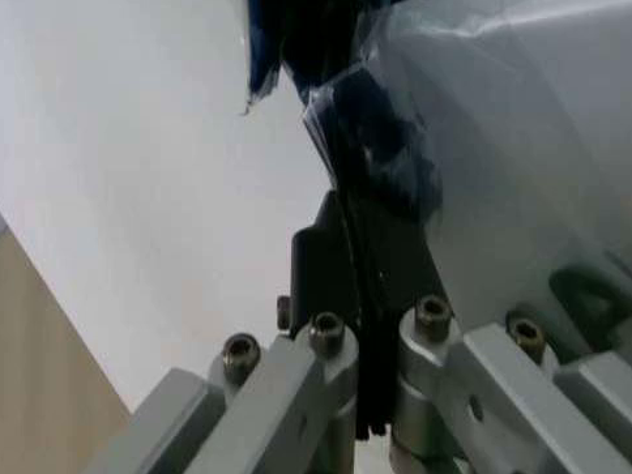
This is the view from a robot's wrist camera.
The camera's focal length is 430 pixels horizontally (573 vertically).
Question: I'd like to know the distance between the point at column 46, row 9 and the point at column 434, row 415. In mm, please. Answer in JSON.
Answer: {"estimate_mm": 373}

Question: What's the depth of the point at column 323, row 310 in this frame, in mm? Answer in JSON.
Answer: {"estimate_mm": 96}

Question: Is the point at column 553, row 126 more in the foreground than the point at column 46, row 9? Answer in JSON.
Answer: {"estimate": true}

